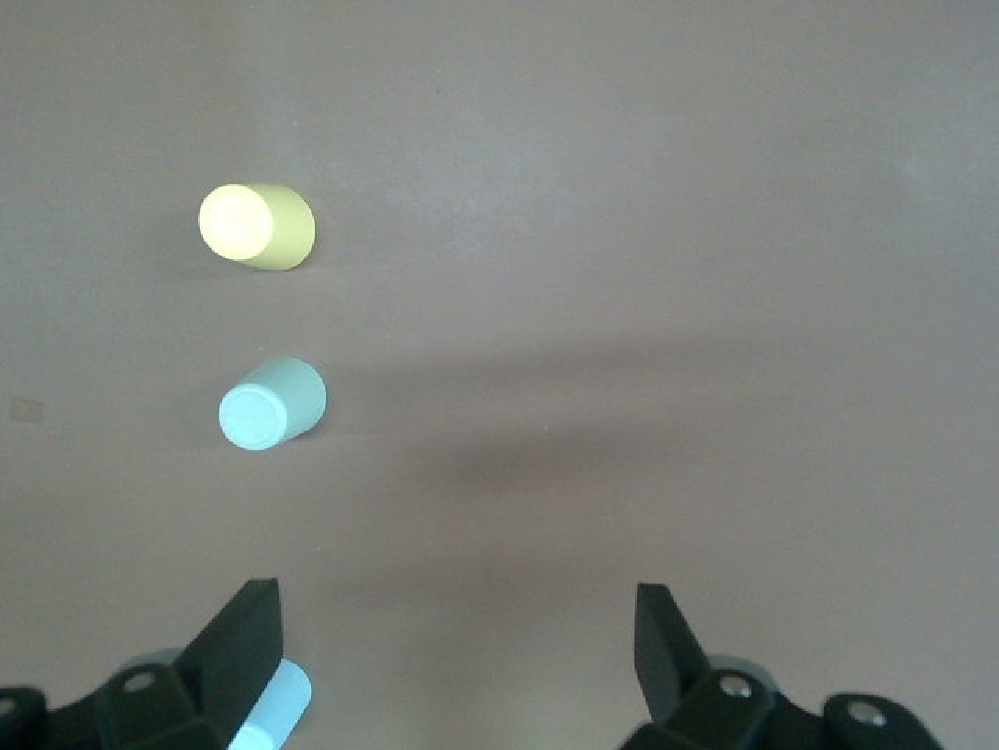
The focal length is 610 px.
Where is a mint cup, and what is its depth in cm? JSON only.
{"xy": [275, 405], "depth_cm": 48.3}
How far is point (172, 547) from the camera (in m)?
0.597
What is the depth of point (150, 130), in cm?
52.4
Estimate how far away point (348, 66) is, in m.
0.516
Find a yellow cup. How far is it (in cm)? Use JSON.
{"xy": [255, 225], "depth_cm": 46.0}
